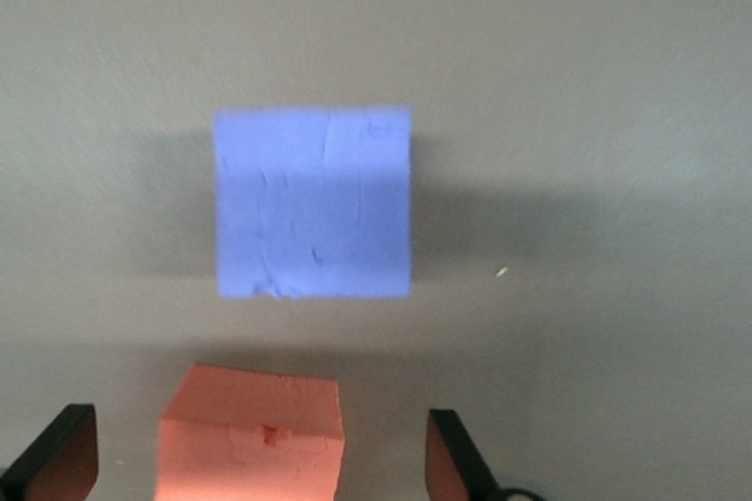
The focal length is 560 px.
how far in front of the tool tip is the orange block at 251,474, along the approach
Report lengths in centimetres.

1.7 cm

